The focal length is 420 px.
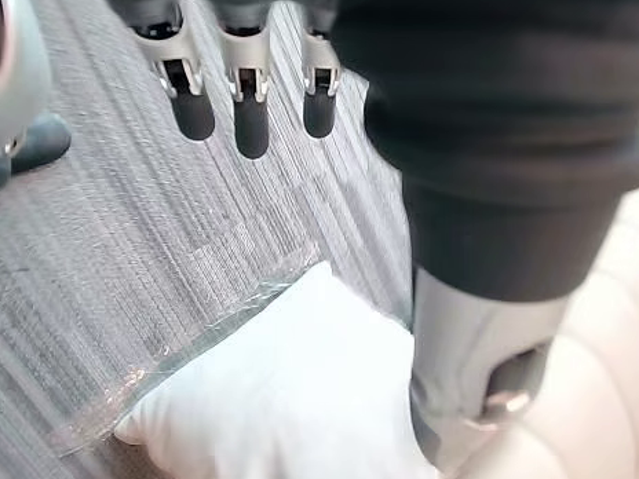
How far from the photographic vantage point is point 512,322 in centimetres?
8.5

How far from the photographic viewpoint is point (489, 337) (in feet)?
0.30

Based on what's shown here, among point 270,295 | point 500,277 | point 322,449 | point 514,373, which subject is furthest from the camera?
point 270,295

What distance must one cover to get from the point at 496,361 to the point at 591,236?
38 mm

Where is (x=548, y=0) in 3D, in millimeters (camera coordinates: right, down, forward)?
(23, -24, 41)

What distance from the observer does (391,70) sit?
5.4 centimetres

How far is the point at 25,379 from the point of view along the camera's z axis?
50.7cm

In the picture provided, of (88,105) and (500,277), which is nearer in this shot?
(500,277)

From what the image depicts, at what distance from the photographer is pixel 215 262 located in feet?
2.14

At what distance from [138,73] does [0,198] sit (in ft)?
0.78

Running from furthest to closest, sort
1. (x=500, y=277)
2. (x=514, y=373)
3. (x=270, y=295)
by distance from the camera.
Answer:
(x=270, y=295) > (x=514, y=373) > (x=500, y=277)

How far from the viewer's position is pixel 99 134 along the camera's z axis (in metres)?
0.55

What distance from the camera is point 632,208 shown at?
34.96 inches

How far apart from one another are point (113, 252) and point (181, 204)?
0.11m

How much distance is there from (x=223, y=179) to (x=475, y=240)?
2.043ft

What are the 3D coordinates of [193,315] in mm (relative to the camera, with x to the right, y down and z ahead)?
(-191, 114, 632)

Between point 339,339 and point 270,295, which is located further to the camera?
point 270,295

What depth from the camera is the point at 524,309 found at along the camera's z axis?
0.08 metres

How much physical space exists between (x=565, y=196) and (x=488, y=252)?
0.054 feet

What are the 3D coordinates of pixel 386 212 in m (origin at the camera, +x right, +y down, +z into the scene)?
(0.143, -0.059, 0.903)

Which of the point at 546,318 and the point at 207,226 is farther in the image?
the point at 207,226

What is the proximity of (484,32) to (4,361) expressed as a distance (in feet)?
2.03

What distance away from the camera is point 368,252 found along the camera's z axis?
0.87m
